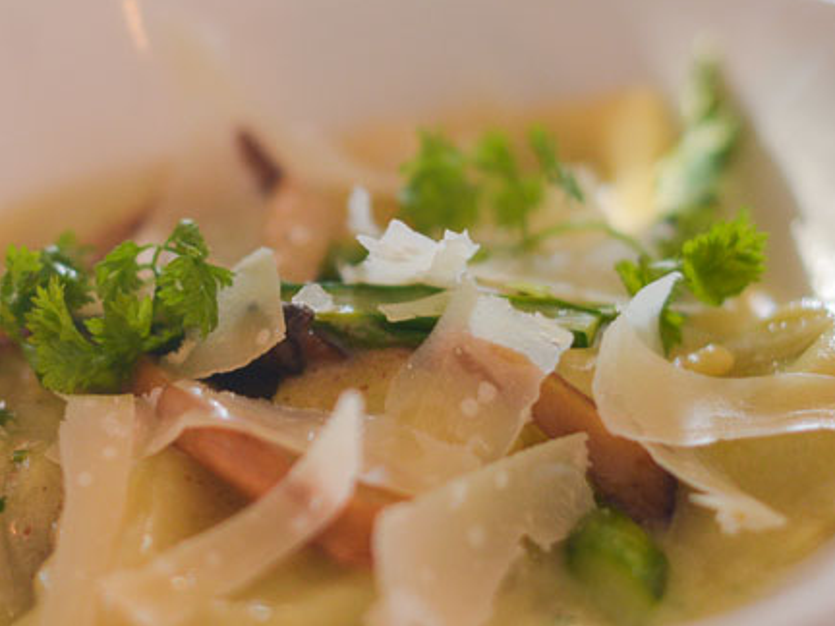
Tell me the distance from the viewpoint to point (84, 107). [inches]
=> 13 in
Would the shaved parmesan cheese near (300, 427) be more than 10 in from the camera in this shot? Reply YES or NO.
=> NO
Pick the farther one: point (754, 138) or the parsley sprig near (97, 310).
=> point (754, 138)
